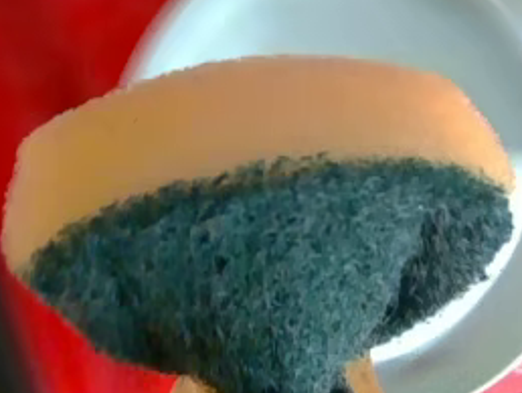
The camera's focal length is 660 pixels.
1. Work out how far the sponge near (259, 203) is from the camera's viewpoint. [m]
~0.065 m
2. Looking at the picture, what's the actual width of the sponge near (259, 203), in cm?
~4.5 cm
